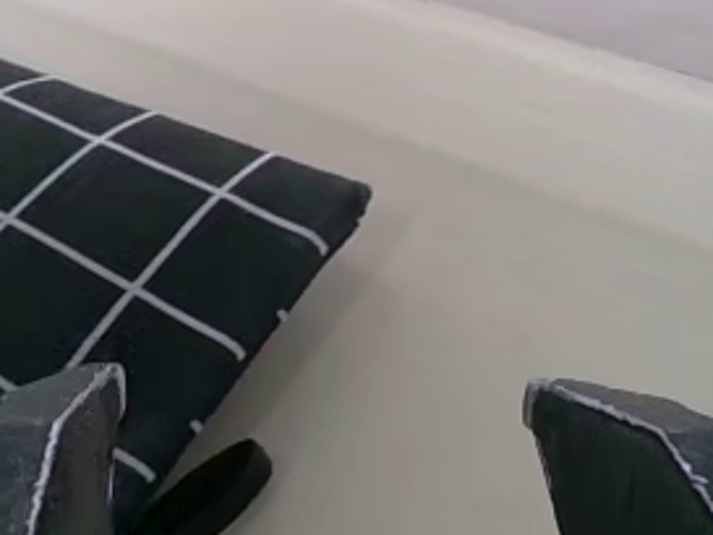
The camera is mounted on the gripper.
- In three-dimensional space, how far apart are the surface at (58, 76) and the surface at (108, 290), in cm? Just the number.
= 11.1
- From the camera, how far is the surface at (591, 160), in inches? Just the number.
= 10.7
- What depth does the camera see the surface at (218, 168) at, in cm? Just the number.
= 24.6
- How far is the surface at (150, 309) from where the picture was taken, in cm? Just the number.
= 21.8
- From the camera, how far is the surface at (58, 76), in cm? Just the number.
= 30.5
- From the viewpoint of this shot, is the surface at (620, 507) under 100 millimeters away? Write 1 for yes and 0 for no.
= 1
